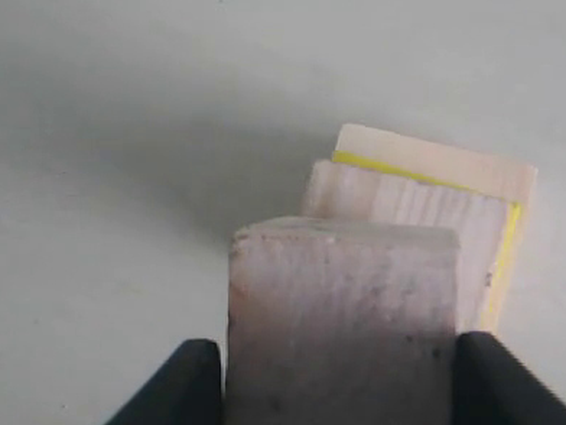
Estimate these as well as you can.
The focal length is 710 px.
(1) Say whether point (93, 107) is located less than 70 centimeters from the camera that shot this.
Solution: yes
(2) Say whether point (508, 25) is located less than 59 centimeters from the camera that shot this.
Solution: yes
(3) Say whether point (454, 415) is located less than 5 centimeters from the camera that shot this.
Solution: no
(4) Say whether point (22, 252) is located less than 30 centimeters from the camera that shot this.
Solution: no
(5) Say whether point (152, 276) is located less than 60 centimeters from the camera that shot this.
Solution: yes
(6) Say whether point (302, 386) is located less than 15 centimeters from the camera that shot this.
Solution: yes
